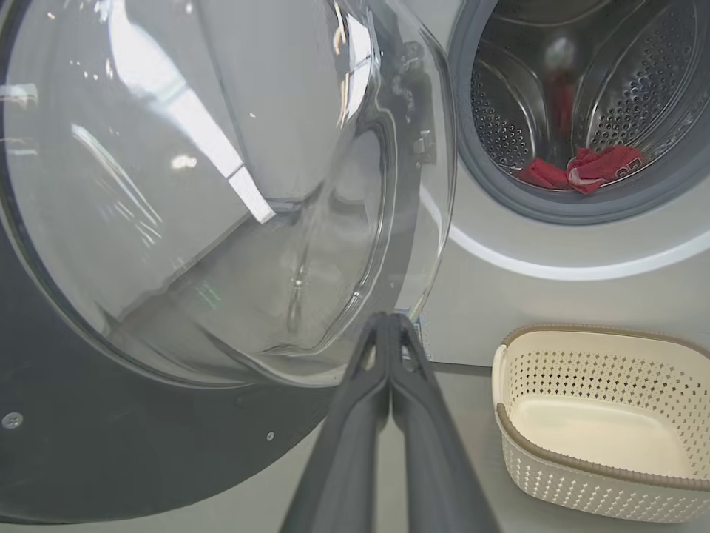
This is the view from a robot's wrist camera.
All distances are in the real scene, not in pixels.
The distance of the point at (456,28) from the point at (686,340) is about 48 cm.
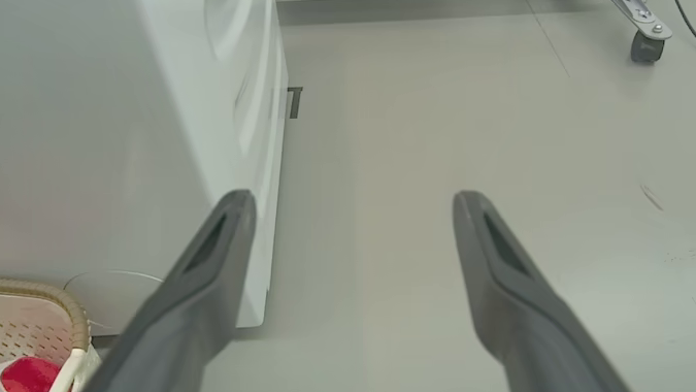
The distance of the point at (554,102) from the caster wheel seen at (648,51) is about 19 cm.
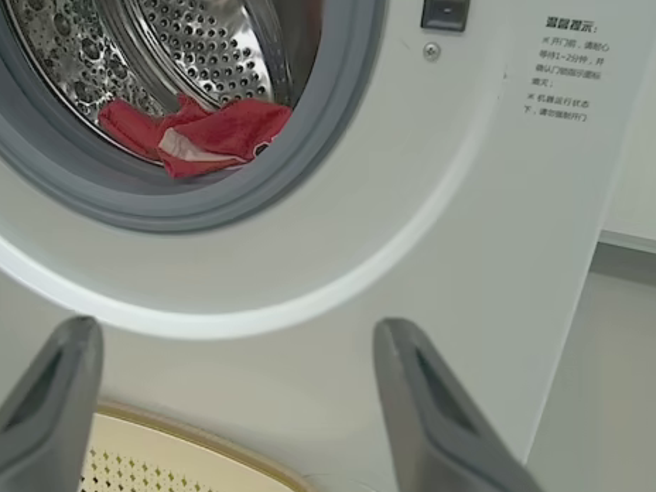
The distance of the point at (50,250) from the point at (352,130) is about 25 cm.
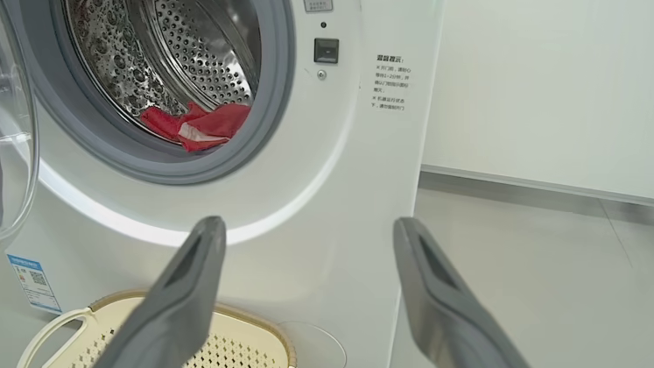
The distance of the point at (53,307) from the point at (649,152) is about 114 cm.
